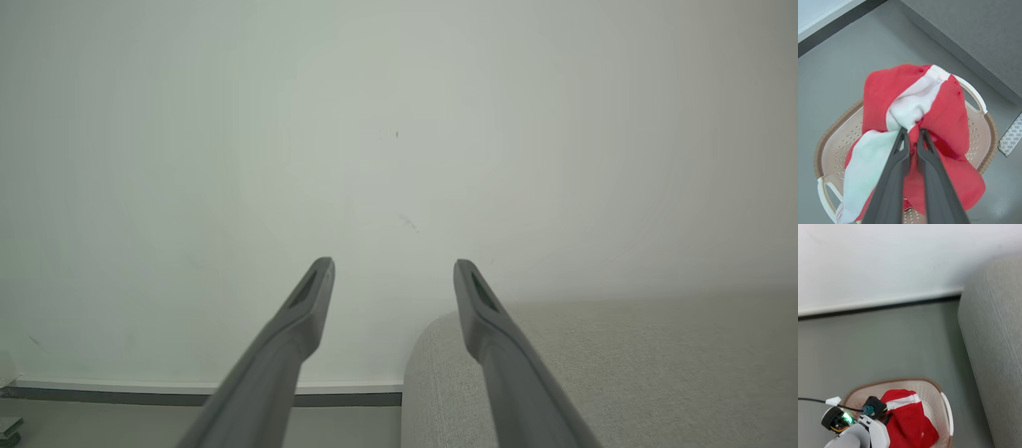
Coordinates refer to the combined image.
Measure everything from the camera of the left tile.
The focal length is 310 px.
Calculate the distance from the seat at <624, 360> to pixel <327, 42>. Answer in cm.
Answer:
57.8 centimetres
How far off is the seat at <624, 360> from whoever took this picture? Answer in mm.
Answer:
310 millimetres
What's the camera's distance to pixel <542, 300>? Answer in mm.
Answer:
614 millimetres
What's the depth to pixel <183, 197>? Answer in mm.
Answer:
554 millimetres
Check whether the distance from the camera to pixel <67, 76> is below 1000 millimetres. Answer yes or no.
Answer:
Yes
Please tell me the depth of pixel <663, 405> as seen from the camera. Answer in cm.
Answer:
25.6 centimetres
